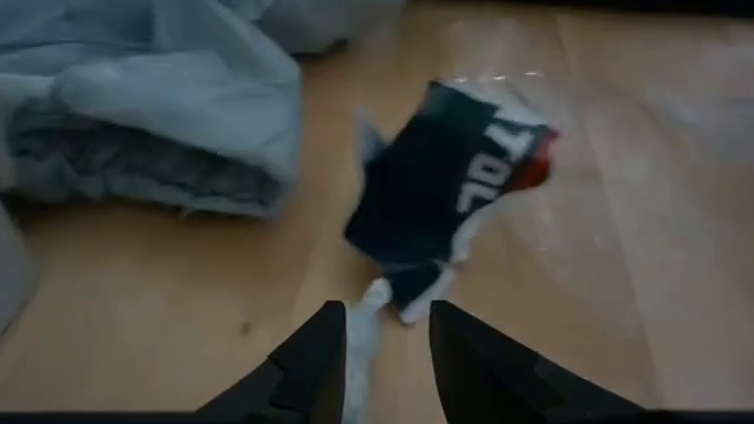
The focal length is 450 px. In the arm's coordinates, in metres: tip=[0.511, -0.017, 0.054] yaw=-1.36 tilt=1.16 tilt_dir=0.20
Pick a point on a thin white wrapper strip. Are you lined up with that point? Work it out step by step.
Thin white wrapper strip: pixel (361, 384)
Going straight down, the gripper lands at: (381, 412)
Offset right in the image ≈ -0.006 m
Offset up in the image ≈ 0.004 m
Image right, in the arm's axes = (cos(yaw), sin(yaw)) = (cos(-1.36), sin(-1.36)) = (0.209, -0.978)
Image up, in the arm's axes = (-sin(yaw), cos(yaw)) = (0.978, 0.209)
Move = offset right × image right + offset up × image up = -0.006 × (0.209, -0.978) + 0.004 × (0.978, 0.209) = (0.003, 0.007) m
Target = tip + move = (0.511, -0.017) + (0.003, 0.007) = (0.514, -0.010) m
Distance to move = √(0.003² + 0.007²) = 0.008 m
Lined up (within 0.02 m)? 0.008 < 0.02, so yes
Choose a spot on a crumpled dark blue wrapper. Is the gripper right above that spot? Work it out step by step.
Crumpled dark blue wrapper: pixel (445, 185)
Going straight down, the gripper lands at: (381, 412)
Offset right in the image ≈ 0.026 m
Offset up in the image ≈ 0.075 m
Image right, in the arm's axes = (cos(yaw), sin(yaw)) = (cos(-1.36), sin(-1.36)) = (0.209, -0.978)
Image up, in the arm's axes = (-sin(yaw), cos(yaw)) = (0.978, 0.209)
Move = offset right × image right + offset up × image up = 0.026 × (0.209, -0.978) + 0.075 × (0.978, 0.209) = (0.079, -0.010) m
Target = tip + move = (0.511, -0.017) + (0.079, -0.010) = (0.590, -0.027) m
Distance to move = √(0.079² + (-0.010)²) = 0.080 m
Lined up (within 0.02 m)? 0.080 ≥ 0.02, so no
